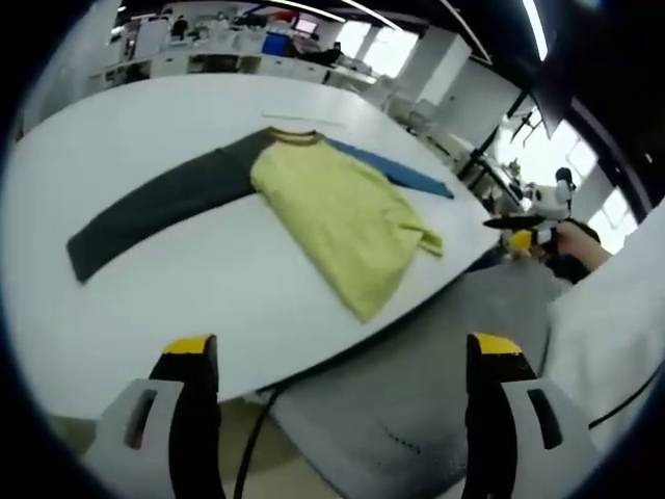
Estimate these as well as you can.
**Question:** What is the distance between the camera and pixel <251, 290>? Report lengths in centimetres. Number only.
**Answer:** 22.2

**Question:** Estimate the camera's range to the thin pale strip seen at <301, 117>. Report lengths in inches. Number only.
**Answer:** 22.5

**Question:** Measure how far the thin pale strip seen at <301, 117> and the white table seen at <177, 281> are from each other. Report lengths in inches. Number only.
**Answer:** 22.4

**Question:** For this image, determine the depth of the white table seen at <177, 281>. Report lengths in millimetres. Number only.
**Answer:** 187

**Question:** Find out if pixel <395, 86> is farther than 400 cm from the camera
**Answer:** no

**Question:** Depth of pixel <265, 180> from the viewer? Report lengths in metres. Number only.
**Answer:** 0.311

